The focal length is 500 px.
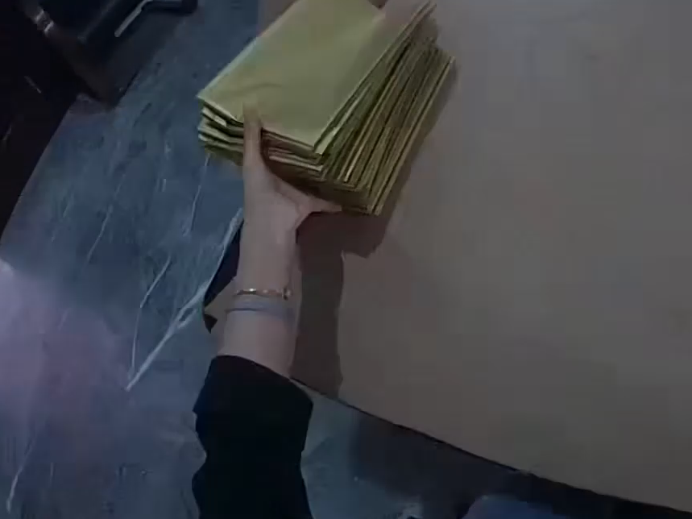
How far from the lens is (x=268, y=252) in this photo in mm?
444

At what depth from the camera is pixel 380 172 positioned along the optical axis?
0.552 meters

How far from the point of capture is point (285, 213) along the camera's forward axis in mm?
461

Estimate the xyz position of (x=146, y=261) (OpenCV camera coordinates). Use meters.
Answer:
(-0.653, 0.020, 1.507)

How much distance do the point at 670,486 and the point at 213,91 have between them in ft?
1.992

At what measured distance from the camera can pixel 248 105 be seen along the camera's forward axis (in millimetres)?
492

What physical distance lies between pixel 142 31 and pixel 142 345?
1.616 meters

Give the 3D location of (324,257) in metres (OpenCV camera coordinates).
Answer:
(-0.025, -0.003, 0.568)

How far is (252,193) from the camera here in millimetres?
461

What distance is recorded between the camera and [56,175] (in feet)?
6.364

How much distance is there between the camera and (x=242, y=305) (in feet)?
1.399

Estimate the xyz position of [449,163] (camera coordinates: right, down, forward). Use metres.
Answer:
(0.113, -0.106, 0.529)

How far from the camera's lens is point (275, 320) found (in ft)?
1.410

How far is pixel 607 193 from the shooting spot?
44.2 cm
